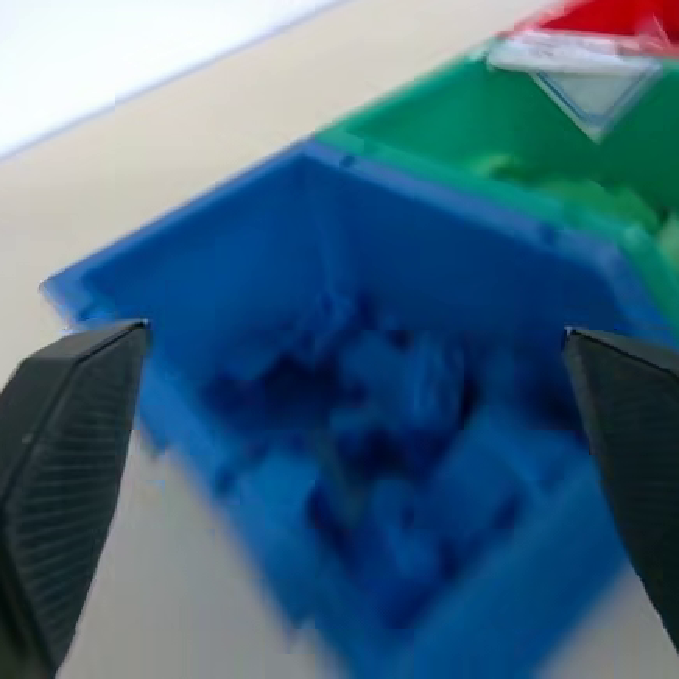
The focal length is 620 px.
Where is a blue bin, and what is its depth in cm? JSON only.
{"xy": [316, 226], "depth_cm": 25.0}
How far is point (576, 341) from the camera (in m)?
0.100
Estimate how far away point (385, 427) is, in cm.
21.0
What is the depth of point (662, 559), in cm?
7.5
